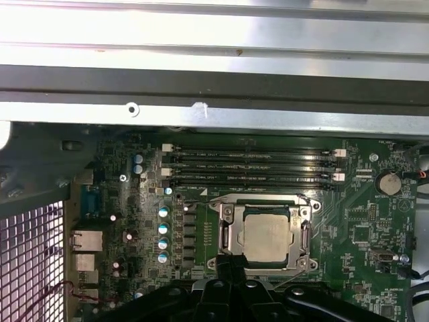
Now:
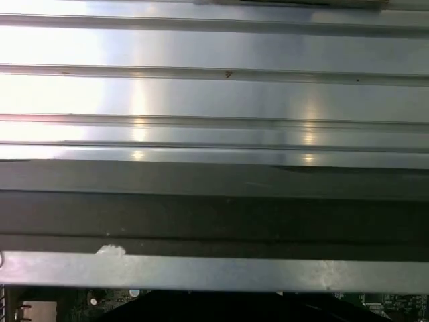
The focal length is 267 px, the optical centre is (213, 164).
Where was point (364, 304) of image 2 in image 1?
[353, 242]
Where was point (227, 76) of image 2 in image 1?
[239, 54]
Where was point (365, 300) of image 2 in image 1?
[355, 239]
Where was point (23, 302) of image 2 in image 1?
[76, 231]
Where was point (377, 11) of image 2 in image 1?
[364, 1]
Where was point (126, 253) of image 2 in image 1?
[208, 106]
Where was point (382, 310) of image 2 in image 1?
[368, 247]
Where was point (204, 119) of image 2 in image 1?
hidden
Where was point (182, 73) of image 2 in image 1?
[201, 50]
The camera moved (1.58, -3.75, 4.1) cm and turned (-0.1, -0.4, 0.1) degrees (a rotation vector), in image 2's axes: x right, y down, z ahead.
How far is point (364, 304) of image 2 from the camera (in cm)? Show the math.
Same point in image 1: (353, 242)
Lens distortion: small
Without the rotation = (353, 242) rotated by (0.1, 0.4, -0.1) degrees = (355, 242)
Parallax in y = 242 - 304 = -62 px
Pixels from centre = 242 - 164 = 78 px
Depth = (focal length × move down - pixels from centre × move ahead) / parallax = (267 × (-3.75) - 78 × 4.1) / (-62) = (-1001.25 - 319.8) / (-62) = -1321.05 / (-62) = 21.3 cm
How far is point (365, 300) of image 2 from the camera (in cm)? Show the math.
Same point in image 1: (355, 239)
Lens distortion: small
Without the rotation = (355, 239) rotated by (0.1, 0.4, -0.1) degrees = (357, 239)
Parallax in y = 239 - 300 = -61 px
Pixels from centre = 239 - 164 = 75 px
Depth = (focal length × move down - pixels from centre × move ahead) / parallax = (267 × (-3.75) - 75 × 4.1) / (-61) = (-1001.25 - 307.5) / (-61) = -1308.75 / (-61) = 21.5 cm
